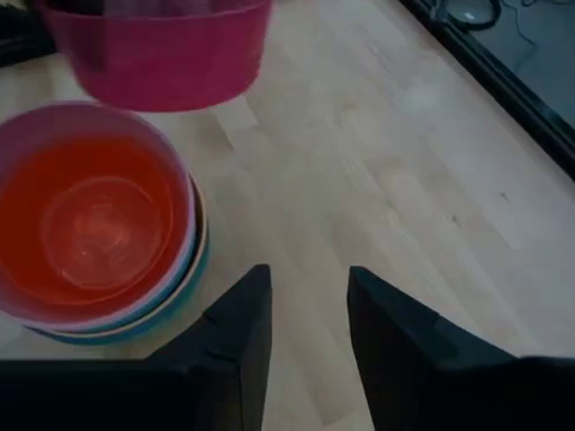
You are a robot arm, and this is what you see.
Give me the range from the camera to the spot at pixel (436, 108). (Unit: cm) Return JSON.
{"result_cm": 50.7}
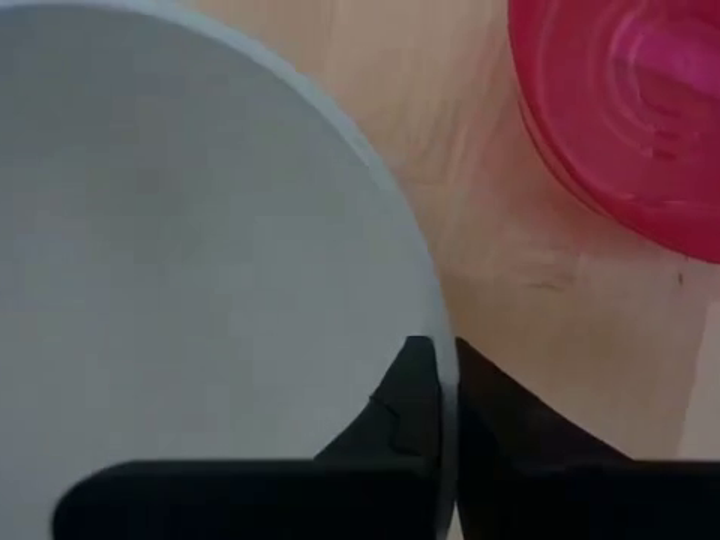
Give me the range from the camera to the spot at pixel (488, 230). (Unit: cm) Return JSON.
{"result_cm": 15.0}
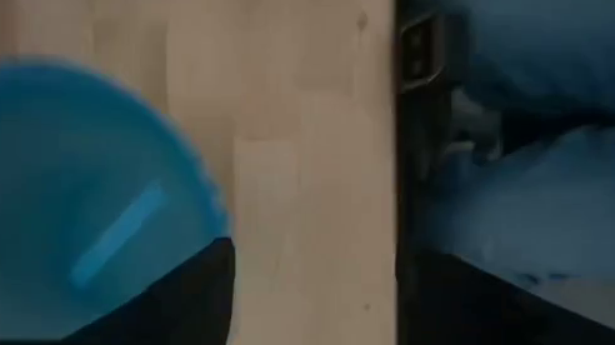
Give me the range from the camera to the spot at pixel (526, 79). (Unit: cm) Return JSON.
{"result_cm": 51.8}
